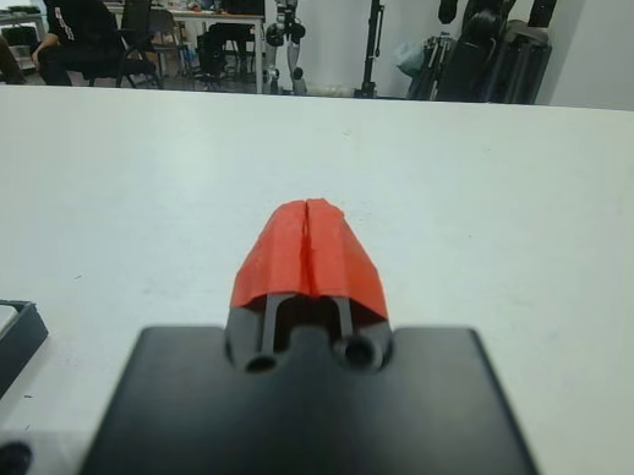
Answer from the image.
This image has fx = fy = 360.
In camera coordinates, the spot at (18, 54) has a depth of 2.35 m.
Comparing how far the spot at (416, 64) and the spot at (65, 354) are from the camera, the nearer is the spot at (65, 354).
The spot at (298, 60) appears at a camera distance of 2.39 m.
